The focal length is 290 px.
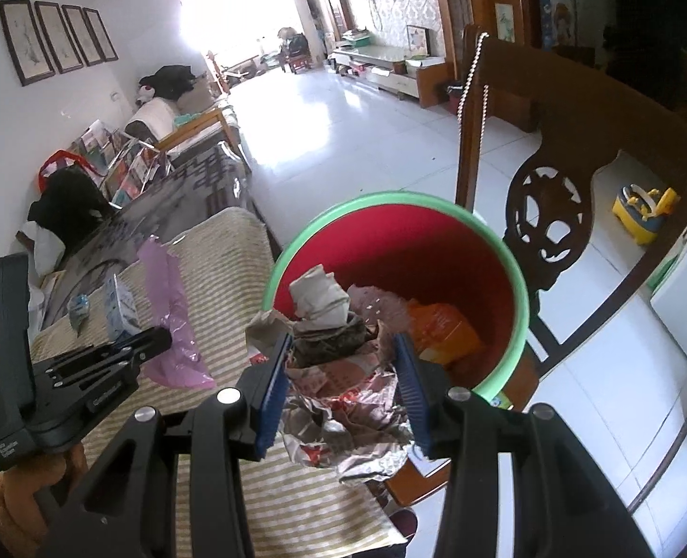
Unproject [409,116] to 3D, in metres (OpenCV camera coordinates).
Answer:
(0.528, -1.296, 2.038)

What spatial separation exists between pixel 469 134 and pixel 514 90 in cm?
12.3

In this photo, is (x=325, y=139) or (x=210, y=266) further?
(x=325, y=139)

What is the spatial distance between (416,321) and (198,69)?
3.87 meters

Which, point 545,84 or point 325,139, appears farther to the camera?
point 325,139

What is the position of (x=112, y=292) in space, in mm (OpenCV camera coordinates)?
(-365, 27, 355)

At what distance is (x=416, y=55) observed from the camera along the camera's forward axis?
6.470 ft

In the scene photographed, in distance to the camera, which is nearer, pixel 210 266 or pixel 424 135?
pixel 210 266

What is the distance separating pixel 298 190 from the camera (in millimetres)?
1754

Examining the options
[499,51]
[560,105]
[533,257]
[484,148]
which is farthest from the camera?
[484,148]

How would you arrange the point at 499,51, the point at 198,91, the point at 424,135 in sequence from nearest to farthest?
the point at 499,51, the point at 424,135, the point at 198,91

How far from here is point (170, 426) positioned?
0.07m

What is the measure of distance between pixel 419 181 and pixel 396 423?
159.7cm

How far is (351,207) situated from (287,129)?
2514 mm

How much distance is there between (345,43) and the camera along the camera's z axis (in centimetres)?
273.5

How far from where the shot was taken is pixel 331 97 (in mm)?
2685

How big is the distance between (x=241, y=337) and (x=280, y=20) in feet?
17.66

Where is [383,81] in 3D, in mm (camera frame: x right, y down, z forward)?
(387, -1887, 2324)

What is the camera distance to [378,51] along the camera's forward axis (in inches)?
92.27

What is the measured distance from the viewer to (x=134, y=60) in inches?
76.13

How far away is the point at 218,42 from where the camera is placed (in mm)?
3403

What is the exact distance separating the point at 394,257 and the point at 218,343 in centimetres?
23.6

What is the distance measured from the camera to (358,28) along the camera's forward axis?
2631 millimetres
